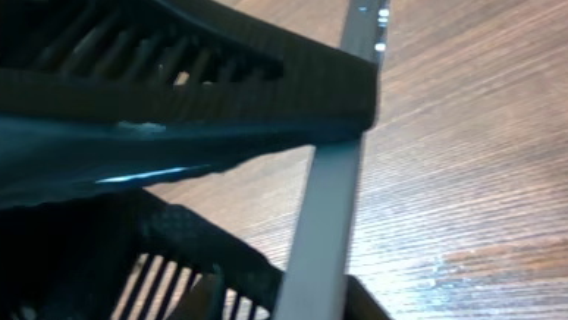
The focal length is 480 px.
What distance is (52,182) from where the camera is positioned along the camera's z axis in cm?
6.6

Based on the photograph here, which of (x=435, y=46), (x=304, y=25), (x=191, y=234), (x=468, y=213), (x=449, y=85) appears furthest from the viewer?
(x=304, y=25)

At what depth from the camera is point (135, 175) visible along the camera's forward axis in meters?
0.067

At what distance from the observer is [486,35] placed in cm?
28.5

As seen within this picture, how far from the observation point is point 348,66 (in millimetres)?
75

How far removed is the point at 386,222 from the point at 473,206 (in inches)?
2.15

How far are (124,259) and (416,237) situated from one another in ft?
0.580

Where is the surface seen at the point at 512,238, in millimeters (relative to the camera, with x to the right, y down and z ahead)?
(108, 37, 227)

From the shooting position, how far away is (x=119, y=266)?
137 mm

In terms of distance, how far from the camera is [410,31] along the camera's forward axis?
1.113 feet

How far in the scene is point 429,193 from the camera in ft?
0.896

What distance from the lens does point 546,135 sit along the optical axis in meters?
0.234

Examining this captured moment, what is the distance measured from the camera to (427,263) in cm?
25.7

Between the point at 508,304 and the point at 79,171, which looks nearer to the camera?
the point at 79,171

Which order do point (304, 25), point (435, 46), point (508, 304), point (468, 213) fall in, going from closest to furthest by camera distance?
point (508, 304) → point (468, 213) → point (435, 46) → point (304, 25)

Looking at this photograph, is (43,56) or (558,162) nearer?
(43,56)

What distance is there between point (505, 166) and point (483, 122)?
31 mm

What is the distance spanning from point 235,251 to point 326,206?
0.081 m

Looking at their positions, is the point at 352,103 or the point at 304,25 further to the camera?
the point at 304,25

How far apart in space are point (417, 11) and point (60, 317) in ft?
1.005

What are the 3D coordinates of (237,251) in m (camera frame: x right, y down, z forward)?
(-0.014, 0.026, 0.141)

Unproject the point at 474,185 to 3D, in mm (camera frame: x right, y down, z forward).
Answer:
(101, 13, 253)

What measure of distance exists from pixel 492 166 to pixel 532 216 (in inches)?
1.36
